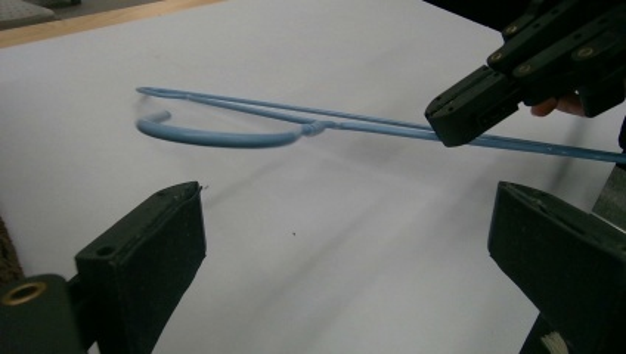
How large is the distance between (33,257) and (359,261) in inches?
7.71

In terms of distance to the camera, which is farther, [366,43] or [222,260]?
[366,43]

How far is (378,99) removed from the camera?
0.331 m

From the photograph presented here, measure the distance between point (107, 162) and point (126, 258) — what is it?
8.59 inches

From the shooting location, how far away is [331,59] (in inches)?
14.83

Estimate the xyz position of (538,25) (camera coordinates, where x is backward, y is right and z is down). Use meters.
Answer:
(-0.168, 0.119, -0.080)

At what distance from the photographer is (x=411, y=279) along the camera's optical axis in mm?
201

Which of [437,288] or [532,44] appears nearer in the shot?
[532,44]

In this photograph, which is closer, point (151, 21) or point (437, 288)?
point (437, 288)

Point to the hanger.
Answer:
(222,137)

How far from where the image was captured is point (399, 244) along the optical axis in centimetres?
21.8

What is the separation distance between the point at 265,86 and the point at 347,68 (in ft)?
0.332

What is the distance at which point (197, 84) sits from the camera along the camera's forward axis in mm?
319

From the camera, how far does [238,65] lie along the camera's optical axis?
1.147 ft

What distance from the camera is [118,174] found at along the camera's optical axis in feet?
0.770

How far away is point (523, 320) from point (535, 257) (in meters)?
0.149

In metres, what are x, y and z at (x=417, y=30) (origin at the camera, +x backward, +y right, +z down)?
(-0.456, 0.148, -0.211)

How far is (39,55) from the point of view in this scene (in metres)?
0.327
